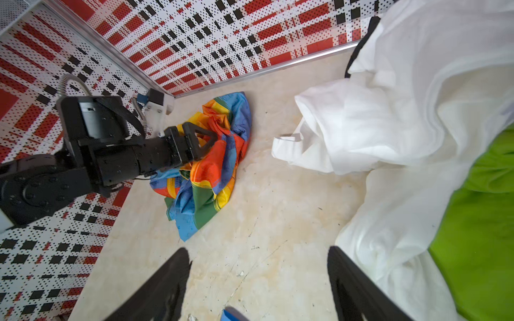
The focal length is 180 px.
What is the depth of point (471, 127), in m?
0.110
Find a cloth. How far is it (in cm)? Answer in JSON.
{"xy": [197, 187], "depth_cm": 34.6}
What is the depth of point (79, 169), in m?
0.230
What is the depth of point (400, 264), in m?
0.180
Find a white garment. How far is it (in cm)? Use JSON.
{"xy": [422, 107], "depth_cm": 10.0}
